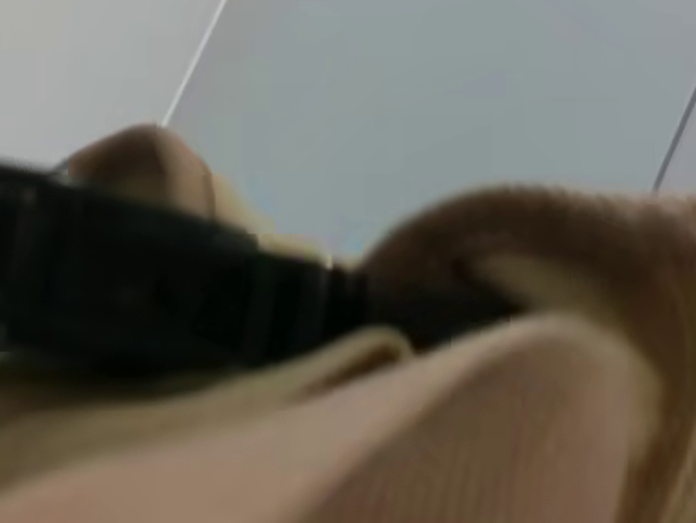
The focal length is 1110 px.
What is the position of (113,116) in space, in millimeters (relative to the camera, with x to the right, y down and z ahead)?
(-171, -106, 828)

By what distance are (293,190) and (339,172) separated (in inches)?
1.51

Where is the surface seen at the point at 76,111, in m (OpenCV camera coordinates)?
(-0.192, -0.106, 0.804)

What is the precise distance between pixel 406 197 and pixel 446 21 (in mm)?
126

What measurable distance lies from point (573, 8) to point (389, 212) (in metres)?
0.171

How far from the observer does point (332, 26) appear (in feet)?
2.628

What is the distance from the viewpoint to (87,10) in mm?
789

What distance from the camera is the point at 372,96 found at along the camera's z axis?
2.476ft

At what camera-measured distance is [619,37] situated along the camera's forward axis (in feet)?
2.155

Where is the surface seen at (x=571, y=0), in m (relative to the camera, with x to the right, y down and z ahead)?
(0.138, -0.161, 0.685)

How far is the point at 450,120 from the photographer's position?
71.1 centimetres

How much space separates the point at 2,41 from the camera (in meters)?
0.746

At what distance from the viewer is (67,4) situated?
77.6cm

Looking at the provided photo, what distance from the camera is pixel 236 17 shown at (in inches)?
33.95

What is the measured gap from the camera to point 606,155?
636 mm

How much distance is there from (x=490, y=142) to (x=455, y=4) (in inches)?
4.39
